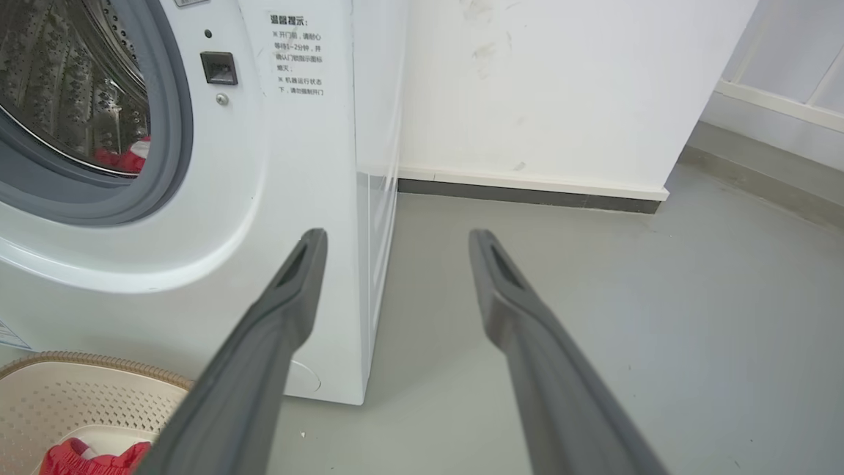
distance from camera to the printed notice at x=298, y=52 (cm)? 22.5 cm
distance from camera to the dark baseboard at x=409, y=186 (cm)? 99.0 cm
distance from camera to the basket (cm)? 46.3 cm
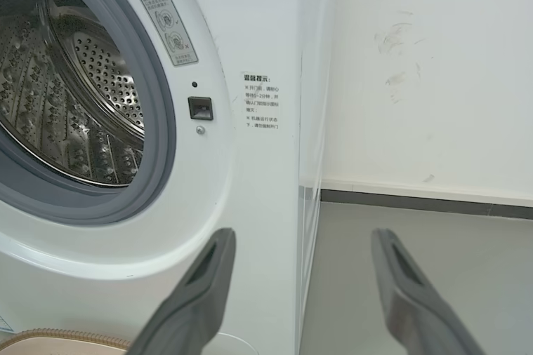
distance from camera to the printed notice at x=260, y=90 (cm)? 30.1 cm
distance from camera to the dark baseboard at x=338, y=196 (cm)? 105.8 cm
